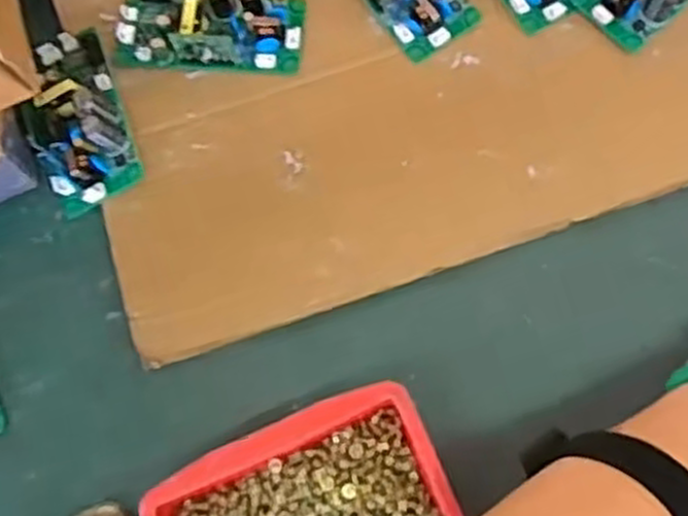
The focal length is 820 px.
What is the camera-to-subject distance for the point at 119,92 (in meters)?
0.506

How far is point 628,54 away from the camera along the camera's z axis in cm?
49.4

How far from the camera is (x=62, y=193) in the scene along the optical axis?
0.495m

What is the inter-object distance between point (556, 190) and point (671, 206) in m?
0.067

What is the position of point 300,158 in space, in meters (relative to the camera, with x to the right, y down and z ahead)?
(-0.026, -0.061, 0.491)

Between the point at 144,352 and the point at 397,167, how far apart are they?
0.177 m

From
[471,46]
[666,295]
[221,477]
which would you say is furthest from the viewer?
[471,46]

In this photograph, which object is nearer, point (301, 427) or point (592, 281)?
point (301, 427)

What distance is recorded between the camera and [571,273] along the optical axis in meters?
0.466

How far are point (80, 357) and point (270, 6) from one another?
24.2 cm

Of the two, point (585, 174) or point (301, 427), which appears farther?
point (585, 174)

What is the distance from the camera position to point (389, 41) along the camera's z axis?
511 millimetres

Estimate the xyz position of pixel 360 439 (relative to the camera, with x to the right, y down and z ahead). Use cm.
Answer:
(0.9, 8.5, 40.3)

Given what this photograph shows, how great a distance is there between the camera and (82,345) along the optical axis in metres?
0.469

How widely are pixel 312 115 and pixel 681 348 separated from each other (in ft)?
0.824

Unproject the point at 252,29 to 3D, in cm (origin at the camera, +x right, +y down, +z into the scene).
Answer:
(-5.6, -14.2, 49.8)

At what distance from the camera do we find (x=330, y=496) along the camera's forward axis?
39.6 centimetres

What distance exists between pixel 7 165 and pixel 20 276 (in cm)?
6.6

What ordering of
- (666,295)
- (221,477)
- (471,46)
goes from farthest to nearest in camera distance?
1. (471,46)
2. (666,295)
3. (221,477)

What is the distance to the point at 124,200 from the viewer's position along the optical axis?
0.487 m

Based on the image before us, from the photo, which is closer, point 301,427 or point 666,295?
point 301,427

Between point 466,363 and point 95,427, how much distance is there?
0.663 ft

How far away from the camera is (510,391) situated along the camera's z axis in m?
0.449
